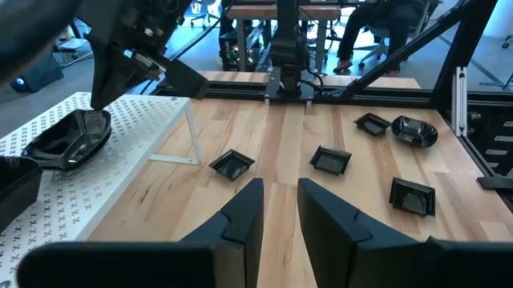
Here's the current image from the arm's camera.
Question: Advance the TCP 10 centimetres along its approach direction: would it remain short of the glossy black wavy-rimmed plate at (65, 146)? Yes or no?
Answer: Yes

Question: The small square glossy black plate at (230, 165), left or right of the fingertips, and how much (cm)? Tell me briefly.
Answer: 6.3 centimetres left, approximately.

Question: what sideways move puts the gripper in line with the glossy black wavy-rimmed plate at (65, 146) (cm)? Tell me briefly.
Answer: Around 24.2 centimetres left.

Question: Along the gripper's forward direction, how far do the fingertips have left to the small square glossy black plate at (230, 165) (cm)? Tell me briefly.
Answer: Close to 34.6 centimetres.

